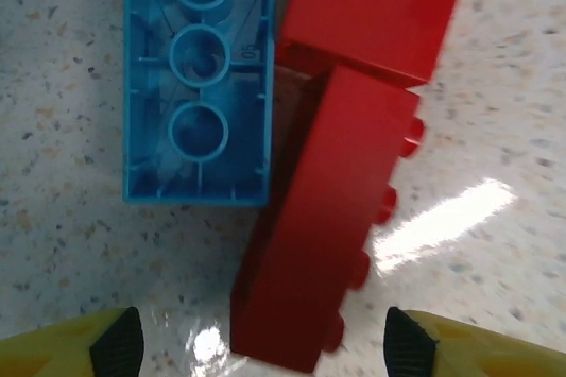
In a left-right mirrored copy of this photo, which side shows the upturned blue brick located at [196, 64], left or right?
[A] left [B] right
B
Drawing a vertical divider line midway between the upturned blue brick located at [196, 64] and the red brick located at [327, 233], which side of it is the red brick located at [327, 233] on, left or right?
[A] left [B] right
B
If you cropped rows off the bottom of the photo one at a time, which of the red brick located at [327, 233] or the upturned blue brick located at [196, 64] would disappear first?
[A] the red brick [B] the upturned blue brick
A
